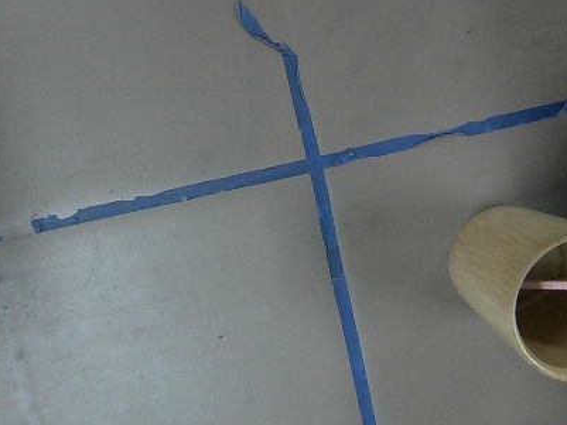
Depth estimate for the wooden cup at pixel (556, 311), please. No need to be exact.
Its depth is about 17 inches.

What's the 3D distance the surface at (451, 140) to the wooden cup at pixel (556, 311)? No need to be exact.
Looks like 5 inches.

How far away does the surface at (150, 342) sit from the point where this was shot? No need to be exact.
Depth: 19 inches.

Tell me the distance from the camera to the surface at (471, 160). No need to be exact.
It's 18 inches away.

